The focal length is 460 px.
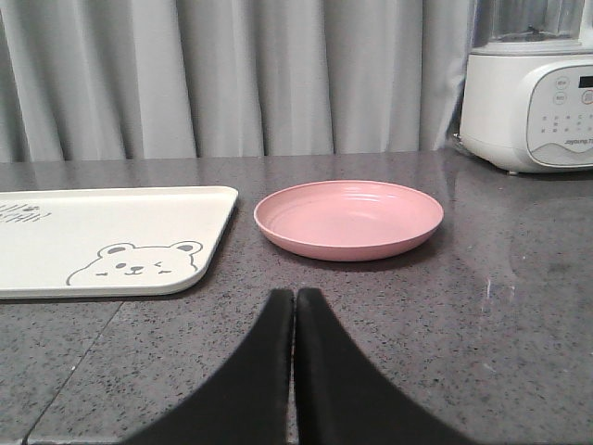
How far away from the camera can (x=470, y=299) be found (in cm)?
36.6

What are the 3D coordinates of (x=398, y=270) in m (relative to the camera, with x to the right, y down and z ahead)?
(0.093, 0.056, 0.415)

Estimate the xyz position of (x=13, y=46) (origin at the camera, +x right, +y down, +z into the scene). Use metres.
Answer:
(-0.486, -0.278, 0.792)

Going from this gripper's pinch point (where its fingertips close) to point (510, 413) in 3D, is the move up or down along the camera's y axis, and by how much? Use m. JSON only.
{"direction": "down", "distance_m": 0.084}

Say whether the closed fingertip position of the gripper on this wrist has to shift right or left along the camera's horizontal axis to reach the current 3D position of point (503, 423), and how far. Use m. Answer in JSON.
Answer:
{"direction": "right", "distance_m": 0.113}

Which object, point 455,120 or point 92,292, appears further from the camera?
point 455,120

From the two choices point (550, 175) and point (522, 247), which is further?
point (550, 175)

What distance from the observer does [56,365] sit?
1.022 feet

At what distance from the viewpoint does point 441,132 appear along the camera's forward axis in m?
0.830

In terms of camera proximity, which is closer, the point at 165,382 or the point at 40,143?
the point at 165,382

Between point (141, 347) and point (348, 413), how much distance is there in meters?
0.293

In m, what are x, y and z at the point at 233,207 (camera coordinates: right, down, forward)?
(-0.076, -0.001, 0.556)

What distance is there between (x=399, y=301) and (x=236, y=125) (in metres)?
0.561

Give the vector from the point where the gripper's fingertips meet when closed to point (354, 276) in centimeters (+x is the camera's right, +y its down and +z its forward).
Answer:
(5.1, 3.1, 28.6)

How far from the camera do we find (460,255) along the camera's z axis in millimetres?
438

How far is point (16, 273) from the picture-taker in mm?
431

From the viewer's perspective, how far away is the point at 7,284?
41.3 centimetres

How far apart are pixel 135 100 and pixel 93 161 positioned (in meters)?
0.142

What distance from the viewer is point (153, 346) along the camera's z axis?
32.6cm

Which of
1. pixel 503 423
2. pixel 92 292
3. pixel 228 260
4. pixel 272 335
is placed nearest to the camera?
pixel 272 335

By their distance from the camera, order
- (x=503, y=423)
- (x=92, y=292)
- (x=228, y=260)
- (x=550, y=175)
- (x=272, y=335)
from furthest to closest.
(x=550, y=175), (x=228, y=260), (x=92, y=292), (x=503, y=423), (x=272, y=335)

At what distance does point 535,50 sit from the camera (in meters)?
0.600

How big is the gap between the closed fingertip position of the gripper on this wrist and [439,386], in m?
0.196

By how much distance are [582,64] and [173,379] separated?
59.9cm

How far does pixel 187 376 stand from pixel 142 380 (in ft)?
0.094

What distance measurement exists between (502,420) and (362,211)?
1.001 feet

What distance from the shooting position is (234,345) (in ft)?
1.060
